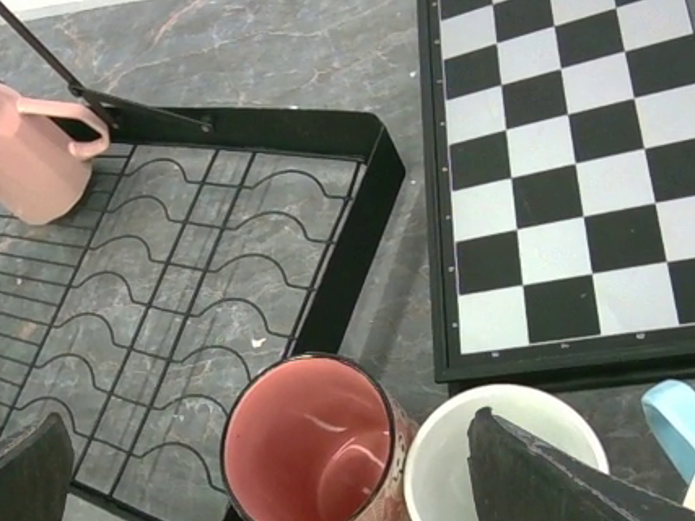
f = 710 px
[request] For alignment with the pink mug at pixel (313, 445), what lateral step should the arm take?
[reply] right: 2.3 cm
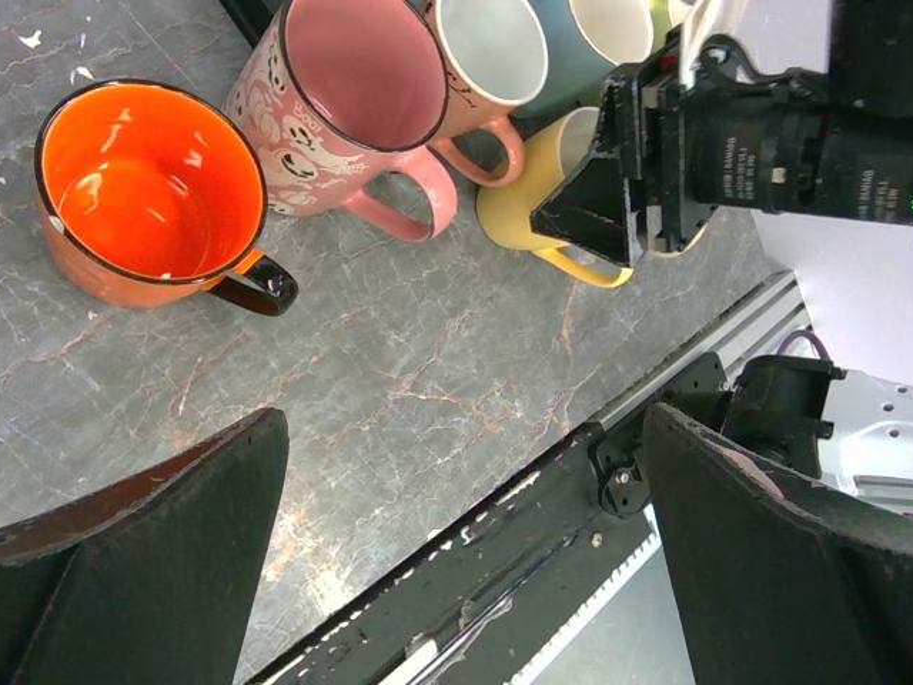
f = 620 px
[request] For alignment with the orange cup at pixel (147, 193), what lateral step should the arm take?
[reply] left: 16.2 cm
